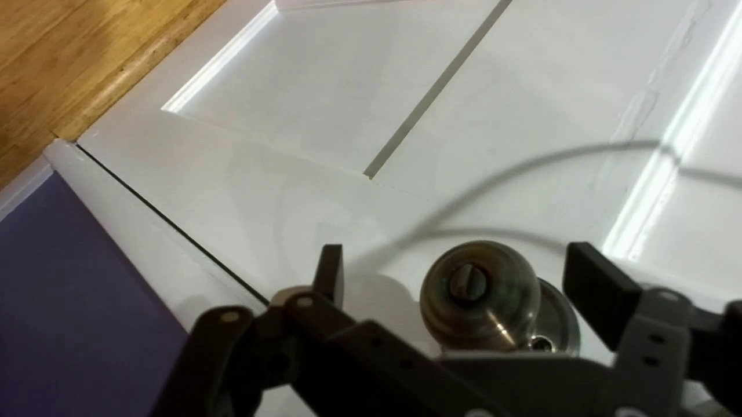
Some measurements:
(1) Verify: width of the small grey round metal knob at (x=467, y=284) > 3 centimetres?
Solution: no
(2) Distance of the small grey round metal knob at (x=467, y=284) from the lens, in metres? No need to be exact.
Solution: 0.18 metres.
